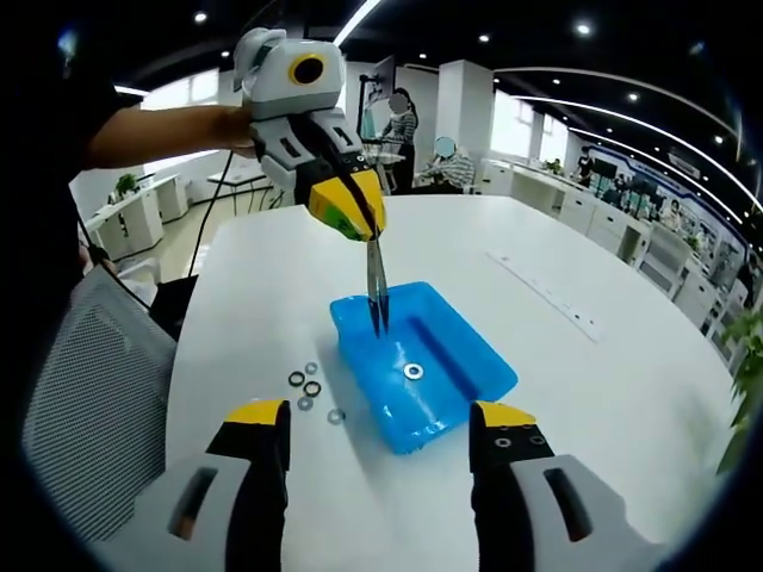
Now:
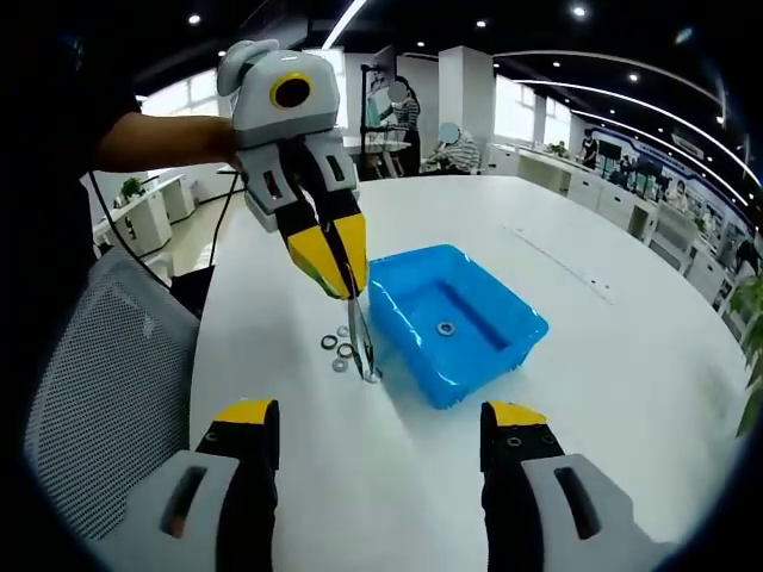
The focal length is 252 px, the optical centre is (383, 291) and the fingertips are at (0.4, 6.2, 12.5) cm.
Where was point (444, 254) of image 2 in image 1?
[418, 292]
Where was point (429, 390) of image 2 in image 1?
[389, 438]
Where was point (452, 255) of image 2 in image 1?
[426, 294]
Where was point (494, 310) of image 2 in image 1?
[465, 355]
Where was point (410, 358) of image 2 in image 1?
[373, 401]
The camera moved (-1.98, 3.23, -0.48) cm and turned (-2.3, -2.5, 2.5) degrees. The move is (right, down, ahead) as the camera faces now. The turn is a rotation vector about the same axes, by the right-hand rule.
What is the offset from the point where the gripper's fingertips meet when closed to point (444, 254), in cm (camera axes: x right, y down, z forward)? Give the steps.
In image 1: (418, 292)
Lens distortion: small
Corrected for the turn = (418, 292) rotated by (2.3, 2.5, -2.5) degrees = (429, 280)
Parallax in y = 280 - 254 = 26 px
Pixels from centre = 280 - 291 = -11 px
Depth = (focal length * move down - pixels from centre * move ahead) / parallax = (252 * 3.23 - (-11) * (-0.48)) / 26 = (813.96 - 5.28) / 26 = 808.68 / 26 = 31.1 cm
Right of the camera ≈ 7.7 cm
Down from the camera ≈ -4.7 cm
Offset = (right, down, depth) - fingertips = (7.7, -4.7, 31.1) - (0.4, 6.2, 12.5) = (7.3, -10.9, 18.6) cm
If I closed now, would that point be between the fingertips? no
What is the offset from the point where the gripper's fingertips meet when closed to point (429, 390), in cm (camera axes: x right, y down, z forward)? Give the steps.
In image 1: (389, 438)
Lens distortion: too large to triangulate
Depth ≈ 19.0 cm
Right of the camera ≈ 3.7 cm
Down from the camera ≈ 8.0 cm
Offset = (right, down, depth) - fingertips = (3.7, 8.0, 19.0) - (0.4, 6.2, 12.5) = (3.3, 1.8, 6.5) cm
If I closed now, would that point be between the fingertips? no
